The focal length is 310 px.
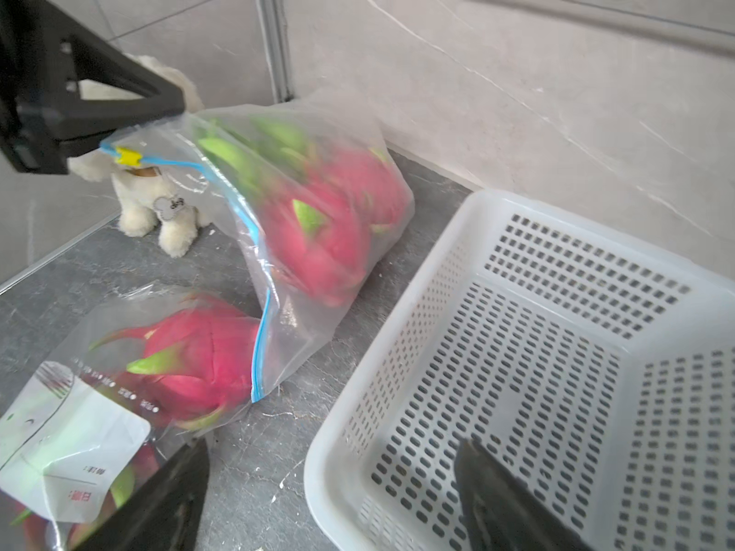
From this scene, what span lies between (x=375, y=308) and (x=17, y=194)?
55.0 centimetres

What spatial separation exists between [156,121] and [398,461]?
0.33 metres

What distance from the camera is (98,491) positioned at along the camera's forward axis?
19.6 centimetres

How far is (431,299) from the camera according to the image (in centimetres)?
32.0

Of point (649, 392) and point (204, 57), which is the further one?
point (204, 57)

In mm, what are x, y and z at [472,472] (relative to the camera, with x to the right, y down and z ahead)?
(28, 49, 86)

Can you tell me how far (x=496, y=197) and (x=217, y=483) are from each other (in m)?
0.40

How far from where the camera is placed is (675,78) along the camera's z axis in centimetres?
34.2

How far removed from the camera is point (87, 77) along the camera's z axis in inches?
6.87

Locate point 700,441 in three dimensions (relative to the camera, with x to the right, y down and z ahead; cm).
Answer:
(27.3, 12.9, 28.6)

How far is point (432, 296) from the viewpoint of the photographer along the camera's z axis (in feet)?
1.06

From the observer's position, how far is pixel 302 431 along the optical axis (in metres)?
0.32

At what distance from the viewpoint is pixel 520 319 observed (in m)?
0.39

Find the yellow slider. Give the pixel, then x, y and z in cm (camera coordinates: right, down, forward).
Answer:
(126, 154), at (-16.0, -7.5, 18.8)

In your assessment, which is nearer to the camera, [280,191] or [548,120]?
[280,191]

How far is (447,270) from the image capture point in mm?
329

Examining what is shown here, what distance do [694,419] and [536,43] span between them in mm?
391

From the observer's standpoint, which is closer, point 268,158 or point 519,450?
point 268,158
